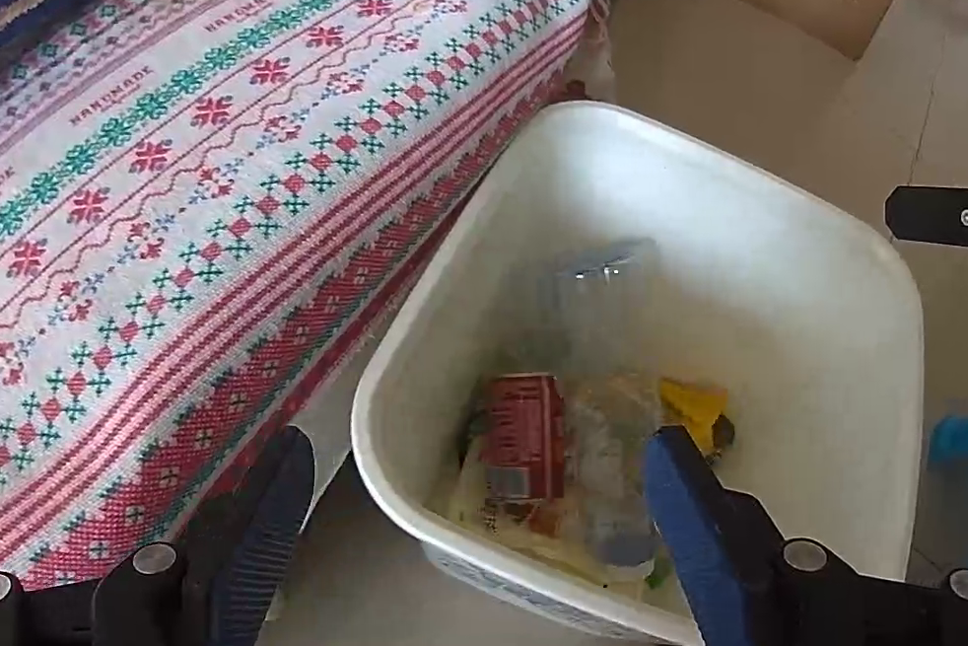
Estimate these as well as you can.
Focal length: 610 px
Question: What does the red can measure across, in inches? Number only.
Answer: 2

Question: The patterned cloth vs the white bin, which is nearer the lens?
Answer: patterned cloth

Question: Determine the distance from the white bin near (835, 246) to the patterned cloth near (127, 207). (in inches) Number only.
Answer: 13

